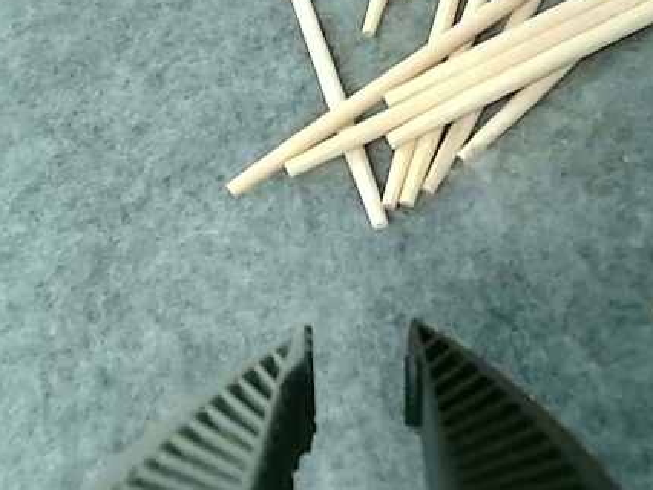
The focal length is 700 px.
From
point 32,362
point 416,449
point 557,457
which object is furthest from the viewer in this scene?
point 32,362

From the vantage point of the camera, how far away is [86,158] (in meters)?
0.194

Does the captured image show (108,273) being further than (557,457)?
Yes

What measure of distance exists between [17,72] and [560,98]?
0.522 ft

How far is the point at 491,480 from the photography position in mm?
84

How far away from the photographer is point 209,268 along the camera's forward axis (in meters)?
0.168

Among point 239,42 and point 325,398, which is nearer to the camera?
point 325,398

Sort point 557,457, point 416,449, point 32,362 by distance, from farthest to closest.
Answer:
point 32,362 > point 416,449 > point 557,457

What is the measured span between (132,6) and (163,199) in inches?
2.59

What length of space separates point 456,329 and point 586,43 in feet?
0.223

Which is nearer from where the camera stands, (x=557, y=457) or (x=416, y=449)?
(x=557, y=457)

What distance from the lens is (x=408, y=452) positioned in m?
0.139

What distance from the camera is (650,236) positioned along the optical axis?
0.441 ft

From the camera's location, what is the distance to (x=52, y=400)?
173 millimetres

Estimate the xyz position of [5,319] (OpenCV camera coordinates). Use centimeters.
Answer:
(-8.1, 1.9, 18.5)

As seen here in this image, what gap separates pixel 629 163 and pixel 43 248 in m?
0.146

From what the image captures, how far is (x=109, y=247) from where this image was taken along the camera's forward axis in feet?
0.594

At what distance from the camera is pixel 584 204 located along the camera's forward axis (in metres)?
0.141

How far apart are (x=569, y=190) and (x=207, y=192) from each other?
8.7 cm

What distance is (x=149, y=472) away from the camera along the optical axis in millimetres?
91

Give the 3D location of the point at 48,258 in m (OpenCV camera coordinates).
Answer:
(-0.072, 0.003, 0.187)

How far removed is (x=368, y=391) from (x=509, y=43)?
3.26 inches

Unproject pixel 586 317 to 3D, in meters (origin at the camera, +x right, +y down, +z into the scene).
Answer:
(0.051, 0.014, 0.134)
